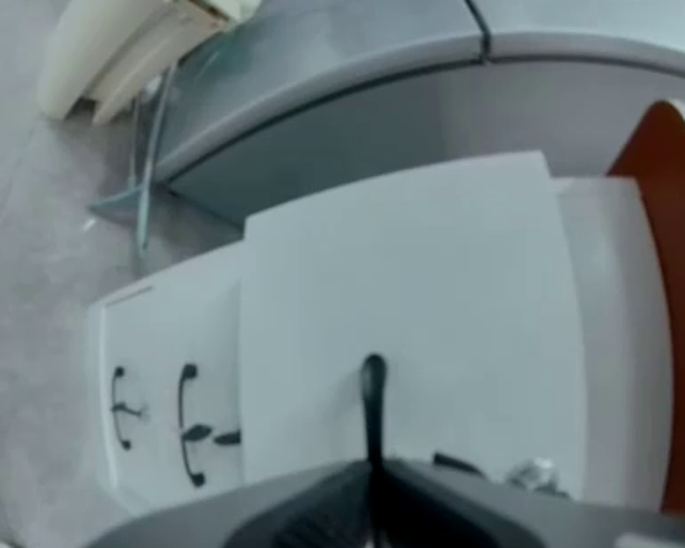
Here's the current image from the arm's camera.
Operator: The point at <525, 145> — depth in cm?
Robot: Approx. 43.8 cm.
Operator: Where along the depth axis is the point at <233, 251>, counting from the camera in cm?
Robot: Approx. 23.5 cm.
Operator: Locate any desk drawer and estimate the distance from the camera (cm).
Robot: <166, 376>, 24.8 cm
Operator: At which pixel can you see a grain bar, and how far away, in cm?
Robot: I can't spot any grain bar.
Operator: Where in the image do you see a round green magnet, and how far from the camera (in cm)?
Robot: I can't answer that: there isn't a round green magnet in the photo.
Operator: Does this frame include the drawer handle? Answer yes or no.
Robot: Yes.
